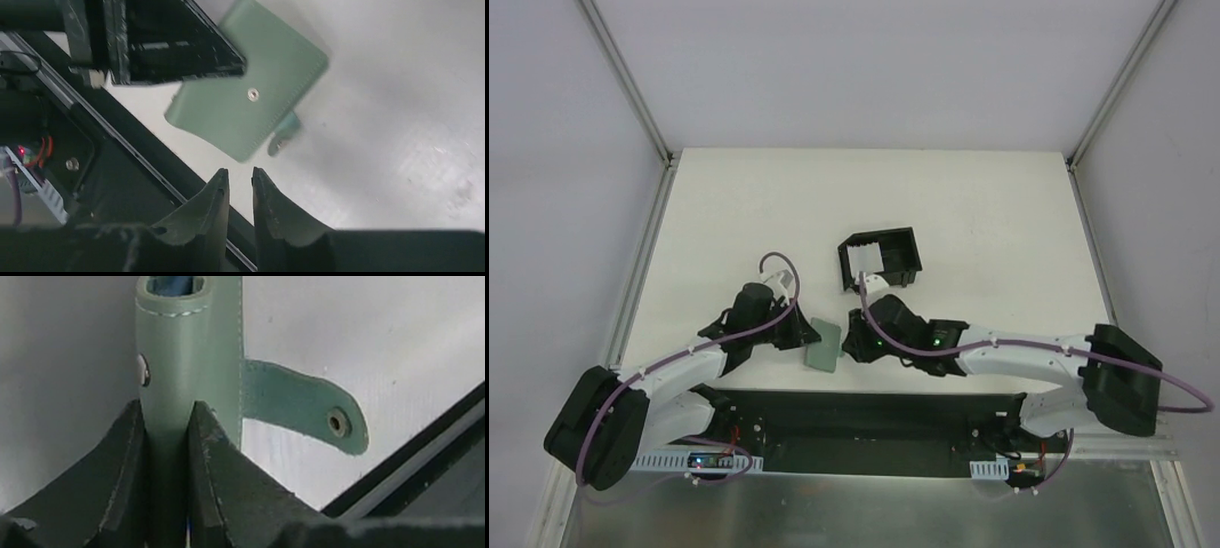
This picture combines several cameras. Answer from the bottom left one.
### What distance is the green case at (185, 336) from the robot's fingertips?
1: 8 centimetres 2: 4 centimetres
2

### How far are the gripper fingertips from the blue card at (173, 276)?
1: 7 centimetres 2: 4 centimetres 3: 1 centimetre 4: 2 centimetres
2

